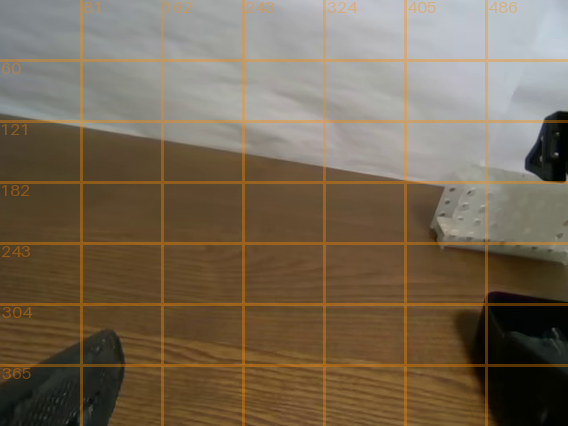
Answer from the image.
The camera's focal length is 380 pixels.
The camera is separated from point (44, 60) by 23.2 inches.
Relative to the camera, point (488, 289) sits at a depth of 16.2 inches.
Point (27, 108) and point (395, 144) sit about 23.3 inches from each other.
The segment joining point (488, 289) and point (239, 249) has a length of 11.0 inches.
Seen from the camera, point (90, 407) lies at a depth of 3.5 inches.
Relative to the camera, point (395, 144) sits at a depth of 23.9 inches.
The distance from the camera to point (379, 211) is 21.0 inches.
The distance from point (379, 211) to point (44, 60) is 21.4 inches.
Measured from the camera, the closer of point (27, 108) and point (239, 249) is point (239, 249).
